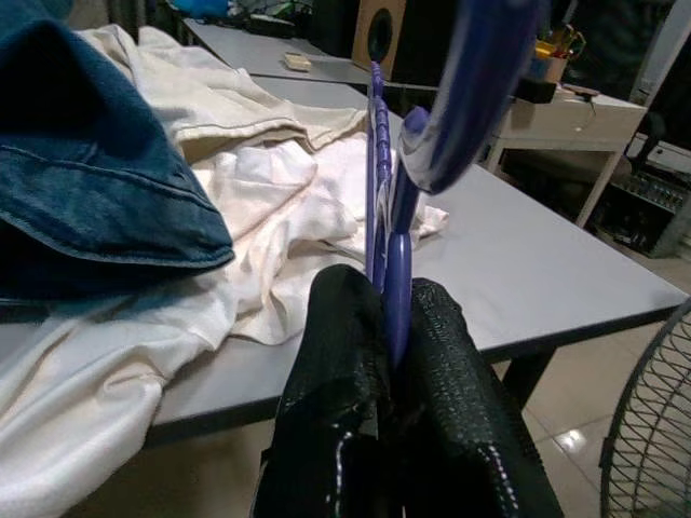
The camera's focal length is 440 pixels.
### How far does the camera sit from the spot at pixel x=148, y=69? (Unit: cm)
35.9 centimeters

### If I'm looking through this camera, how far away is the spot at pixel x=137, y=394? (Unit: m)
0.166 meters

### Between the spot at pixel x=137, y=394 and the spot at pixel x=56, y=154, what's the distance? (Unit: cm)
9.7 centimeters

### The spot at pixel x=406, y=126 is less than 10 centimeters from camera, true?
yes

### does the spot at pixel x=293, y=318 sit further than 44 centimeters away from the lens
no

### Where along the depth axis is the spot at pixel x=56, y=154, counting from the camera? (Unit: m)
0.164 meters

